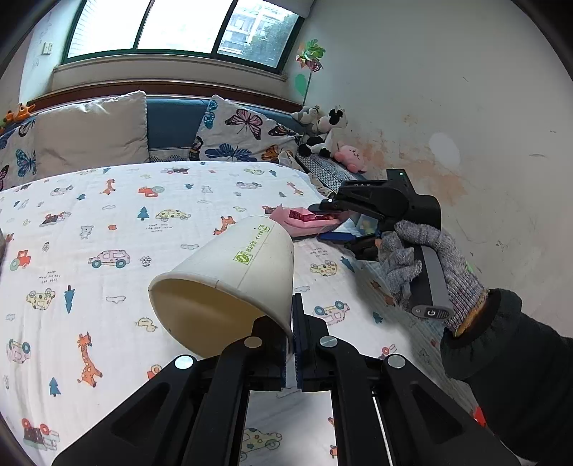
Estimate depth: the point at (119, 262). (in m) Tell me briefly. Roughly 0.194 metres.
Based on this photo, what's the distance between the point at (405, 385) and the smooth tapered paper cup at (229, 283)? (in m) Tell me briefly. About 0.075 metres, straight-line.
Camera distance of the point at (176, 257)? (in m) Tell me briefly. 0.232 metres, roughly.
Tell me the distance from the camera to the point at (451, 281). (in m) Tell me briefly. Somewhere near 0.160 metres.
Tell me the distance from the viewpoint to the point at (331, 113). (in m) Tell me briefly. It's about 1.145 metres away.
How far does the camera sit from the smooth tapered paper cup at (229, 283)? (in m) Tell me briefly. Maybe 0.085 metres.
